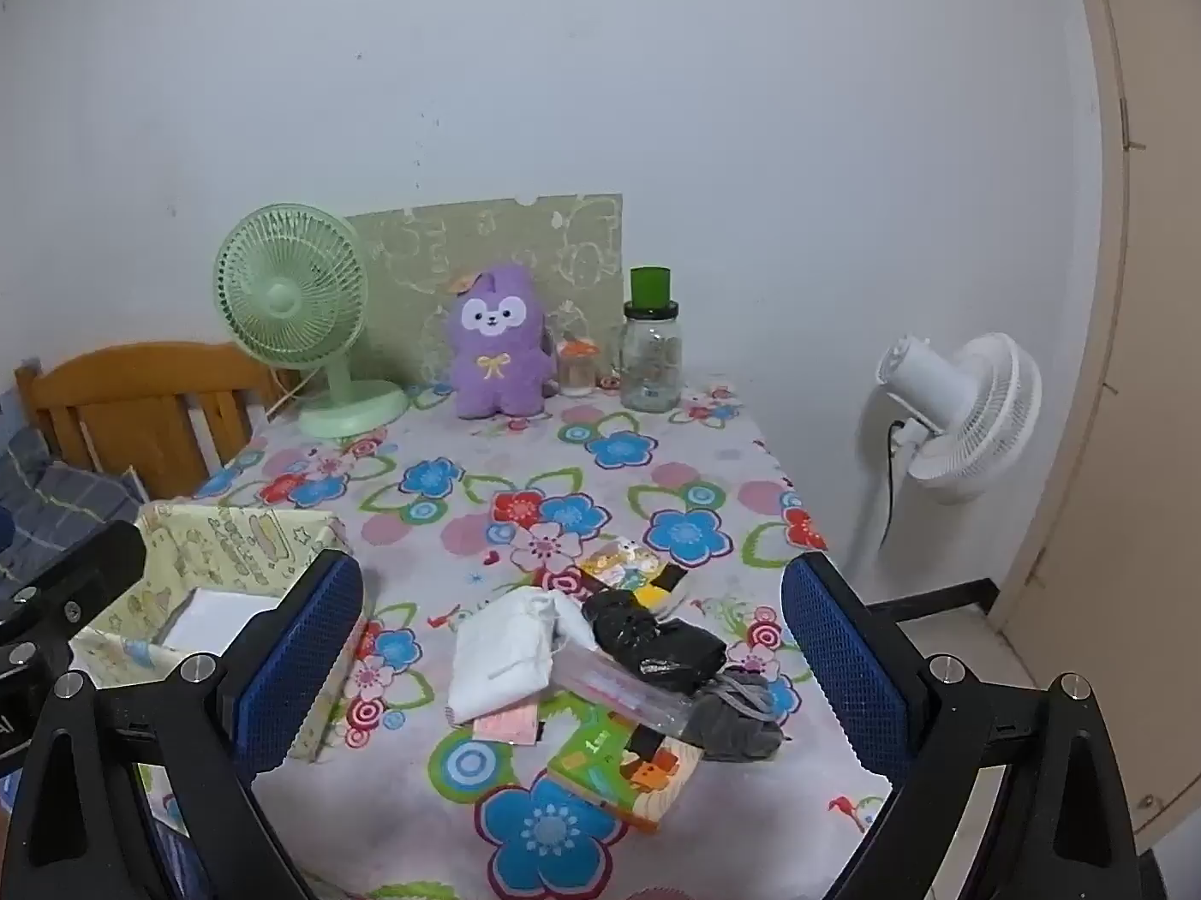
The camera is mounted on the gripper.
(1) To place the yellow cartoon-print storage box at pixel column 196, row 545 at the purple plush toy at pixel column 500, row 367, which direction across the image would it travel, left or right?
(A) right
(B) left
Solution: (A) right
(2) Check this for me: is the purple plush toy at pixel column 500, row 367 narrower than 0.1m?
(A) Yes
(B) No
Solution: (B) No
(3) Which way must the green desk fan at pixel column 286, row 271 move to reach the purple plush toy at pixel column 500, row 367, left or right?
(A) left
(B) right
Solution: (B) right
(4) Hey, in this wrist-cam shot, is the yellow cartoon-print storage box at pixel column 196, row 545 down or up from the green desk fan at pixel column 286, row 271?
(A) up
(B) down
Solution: (B) down
